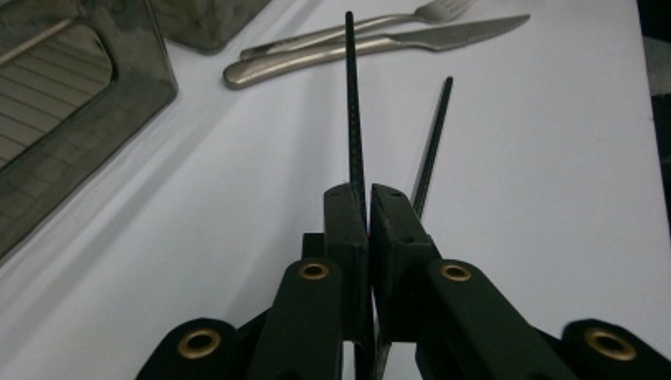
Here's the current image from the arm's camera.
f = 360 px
For point (529, 137) versus point (331, 243), closer to the camera is point (331, 243).
The depth of point (566, 50) exceeds that of point (273, 113) by 5.7 cm.
Of point (232, 202) and point (647, 86), the camera is closer to point (232, 202).
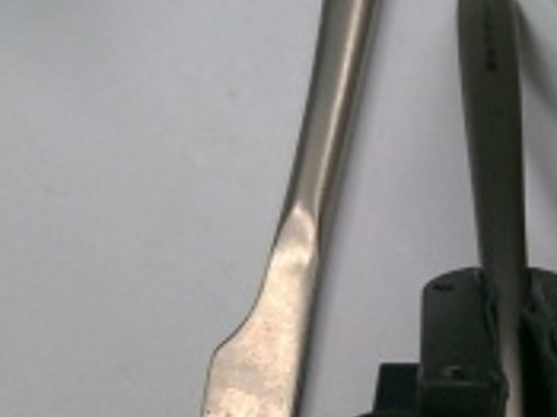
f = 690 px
Of point (224, 243) and point (453, 354), the camera is closer to point (453, 354).
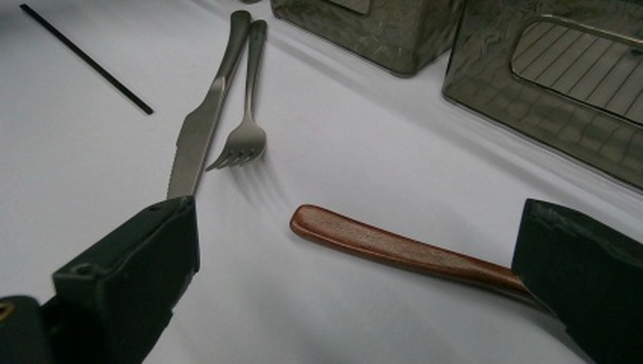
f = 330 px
Of point (577, 191) and point (181, 100), the camera is closer to point (577, 191).
